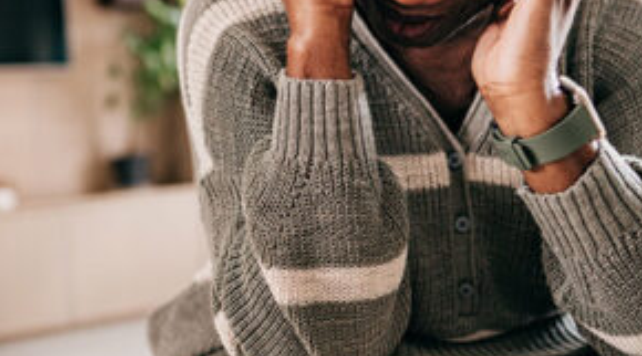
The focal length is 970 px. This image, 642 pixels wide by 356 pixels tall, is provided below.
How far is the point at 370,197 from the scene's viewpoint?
2.65ft

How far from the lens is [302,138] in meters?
0.79

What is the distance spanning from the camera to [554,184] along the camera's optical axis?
0.81m

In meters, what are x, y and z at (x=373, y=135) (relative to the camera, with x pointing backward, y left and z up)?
(-0.85, -0.04, 0.04)

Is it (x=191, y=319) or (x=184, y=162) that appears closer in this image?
(x=191, y=319)

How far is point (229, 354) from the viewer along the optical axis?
0.92 m

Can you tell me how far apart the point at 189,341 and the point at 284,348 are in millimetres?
221

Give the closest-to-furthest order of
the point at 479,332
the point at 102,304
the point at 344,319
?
the point at 344,319, the point at 479,332, the point at 102,304

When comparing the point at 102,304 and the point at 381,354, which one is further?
the point at 102,304

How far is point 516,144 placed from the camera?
2.62 ft

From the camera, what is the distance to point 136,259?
3309mm

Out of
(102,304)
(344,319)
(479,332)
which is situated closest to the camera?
(344,319)

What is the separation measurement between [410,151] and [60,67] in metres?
2.69

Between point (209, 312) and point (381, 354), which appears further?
point (209, 312)

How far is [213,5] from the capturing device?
93 cm

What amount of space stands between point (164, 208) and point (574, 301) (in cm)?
263

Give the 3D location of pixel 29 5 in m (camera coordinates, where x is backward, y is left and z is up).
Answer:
(-3.32, 1.02, 0.61)

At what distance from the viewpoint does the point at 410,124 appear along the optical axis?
0.91 m

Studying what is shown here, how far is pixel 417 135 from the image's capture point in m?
0.92

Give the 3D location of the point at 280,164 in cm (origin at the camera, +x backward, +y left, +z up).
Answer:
(-80, 3, 1)

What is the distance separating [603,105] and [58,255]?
98.3 inches

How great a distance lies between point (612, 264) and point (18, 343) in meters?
2.59

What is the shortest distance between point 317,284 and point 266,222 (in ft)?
0.21
